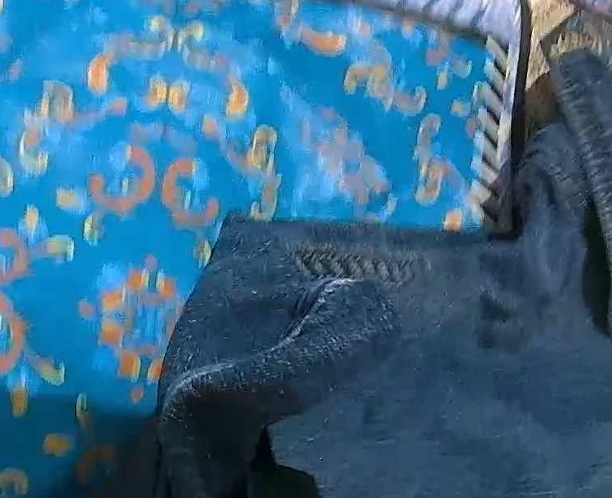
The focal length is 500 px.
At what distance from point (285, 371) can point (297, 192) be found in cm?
8.0

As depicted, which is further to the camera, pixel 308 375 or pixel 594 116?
pixel 594 116

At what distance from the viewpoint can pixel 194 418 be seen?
0.094 metres

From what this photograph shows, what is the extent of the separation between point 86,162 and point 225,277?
0.168 feet

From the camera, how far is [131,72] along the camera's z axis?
147 mm

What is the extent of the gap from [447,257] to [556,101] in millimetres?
92

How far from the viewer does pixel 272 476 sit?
0.092m

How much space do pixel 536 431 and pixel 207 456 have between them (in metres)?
0.104

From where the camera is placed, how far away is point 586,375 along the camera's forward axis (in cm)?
15.2

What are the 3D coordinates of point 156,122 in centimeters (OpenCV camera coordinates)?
(-4.5, -4.0, 14.6)

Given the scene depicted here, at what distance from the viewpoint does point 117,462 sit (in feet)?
0.327

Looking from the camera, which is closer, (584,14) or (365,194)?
(365,194)

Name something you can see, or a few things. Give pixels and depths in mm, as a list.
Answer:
- patterned bedspread (42, 185): 119 mm
- blue denim jacket (572, 390): 148 mm

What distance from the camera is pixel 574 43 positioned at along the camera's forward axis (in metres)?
0.199

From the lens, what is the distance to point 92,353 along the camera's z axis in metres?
0.108

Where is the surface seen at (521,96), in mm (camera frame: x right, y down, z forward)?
(93, -65, 192)

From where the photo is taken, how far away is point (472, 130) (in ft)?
0.614

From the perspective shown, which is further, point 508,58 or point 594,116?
point 508,58
